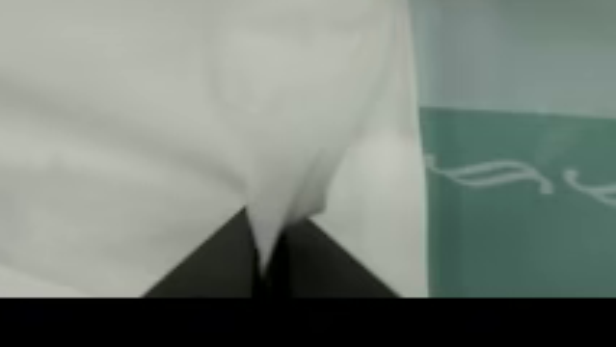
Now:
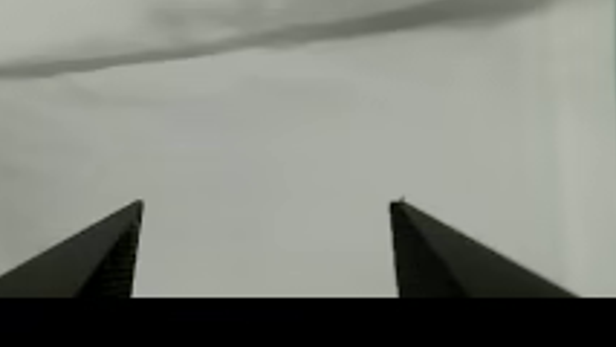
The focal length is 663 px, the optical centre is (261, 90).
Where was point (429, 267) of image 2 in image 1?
on the gripper
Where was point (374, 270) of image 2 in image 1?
out of view
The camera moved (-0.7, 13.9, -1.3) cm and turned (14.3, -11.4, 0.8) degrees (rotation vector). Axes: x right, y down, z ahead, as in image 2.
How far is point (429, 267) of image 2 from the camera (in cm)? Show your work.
Match in image 1: it moves with the camera, so can't triangulate
Depth ~ 16.4 cm
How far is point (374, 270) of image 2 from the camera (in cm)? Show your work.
Match in image 1: out of view, so can't triangulate
Depth ~ 26.9 cm
